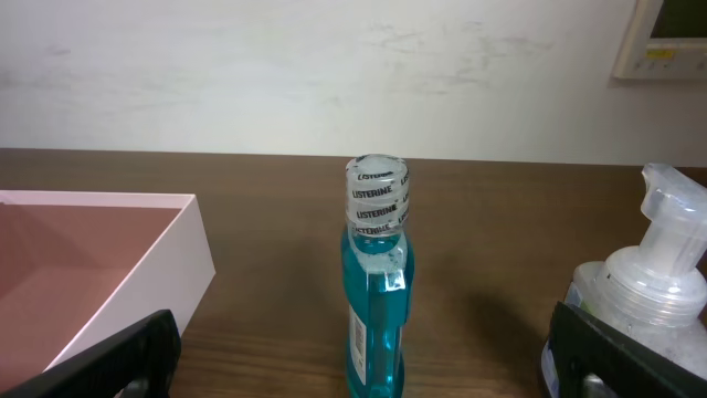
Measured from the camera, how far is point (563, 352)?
86mm

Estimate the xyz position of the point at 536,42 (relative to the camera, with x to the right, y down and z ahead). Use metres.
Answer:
(0.267, -0.223, 0.510)

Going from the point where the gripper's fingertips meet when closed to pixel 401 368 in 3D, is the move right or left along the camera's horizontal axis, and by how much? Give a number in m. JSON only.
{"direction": "right", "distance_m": 0.035}

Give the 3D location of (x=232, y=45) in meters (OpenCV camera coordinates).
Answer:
(-0.182, -0.235, 0.551)

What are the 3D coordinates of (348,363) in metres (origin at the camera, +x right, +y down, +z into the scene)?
(-0.001, 0.108, 0.233)

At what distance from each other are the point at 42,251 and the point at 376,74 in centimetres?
47.3

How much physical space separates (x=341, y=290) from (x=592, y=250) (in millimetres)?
283

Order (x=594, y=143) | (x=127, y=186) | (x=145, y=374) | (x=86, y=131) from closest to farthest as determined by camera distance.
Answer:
(x=145, y=374) → (x=127, y=186) → (x=594, y=143) → (x=86, y=131)

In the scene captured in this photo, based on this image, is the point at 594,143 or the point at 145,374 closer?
the point at 145,374

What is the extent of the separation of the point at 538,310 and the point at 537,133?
355 mm

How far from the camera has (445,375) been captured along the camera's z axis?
267mm

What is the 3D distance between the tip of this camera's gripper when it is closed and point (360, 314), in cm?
9.3

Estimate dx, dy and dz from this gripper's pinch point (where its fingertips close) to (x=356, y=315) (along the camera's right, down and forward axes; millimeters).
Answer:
(3, 28, 97)

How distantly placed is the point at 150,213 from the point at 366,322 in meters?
0.25

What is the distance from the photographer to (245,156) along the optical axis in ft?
2.07

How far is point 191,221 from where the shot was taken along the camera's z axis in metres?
0.31

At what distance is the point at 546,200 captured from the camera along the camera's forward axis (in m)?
0.49

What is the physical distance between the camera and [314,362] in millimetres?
277

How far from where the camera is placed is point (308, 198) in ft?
1.64

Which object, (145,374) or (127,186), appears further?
(127,186)

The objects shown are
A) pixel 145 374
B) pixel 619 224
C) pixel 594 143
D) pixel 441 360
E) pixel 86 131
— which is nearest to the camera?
pixel 145 374

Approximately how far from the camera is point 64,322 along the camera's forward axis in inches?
12.24

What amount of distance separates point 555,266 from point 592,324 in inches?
13.24

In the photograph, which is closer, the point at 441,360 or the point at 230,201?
the point at 441,360

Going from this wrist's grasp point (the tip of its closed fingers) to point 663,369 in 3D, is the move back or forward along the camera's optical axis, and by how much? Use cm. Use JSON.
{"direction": "back", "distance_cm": 3.2}

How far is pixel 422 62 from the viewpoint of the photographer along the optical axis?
542 millimetres
